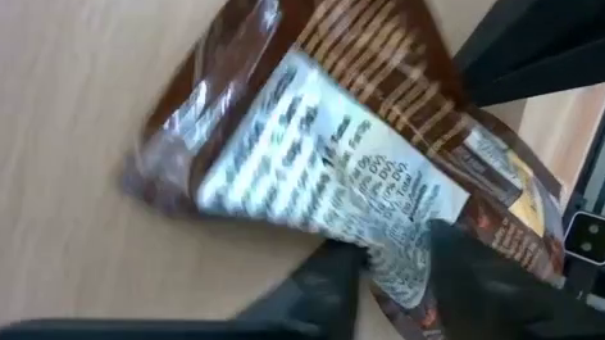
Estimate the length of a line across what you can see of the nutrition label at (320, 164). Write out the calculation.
Real size: about 5.2 cm
Edge pixels: (239, 125), (431, 217)
Apparent size = sqrt((431 - 239)^2 + (217 - 125)^2) = 213 px
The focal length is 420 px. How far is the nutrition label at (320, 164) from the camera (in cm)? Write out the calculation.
Depth = focal length * real size / apparent size = 420 * 5.2 / 213 = 10.3 cm
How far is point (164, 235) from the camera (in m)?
0.230
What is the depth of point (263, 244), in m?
0.260
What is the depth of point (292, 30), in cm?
9.2
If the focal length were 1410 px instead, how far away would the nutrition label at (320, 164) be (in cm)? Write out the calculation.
Depth = focal length * real size / apparent size = 1410 * 5.2 / 213 = 34.4 cm
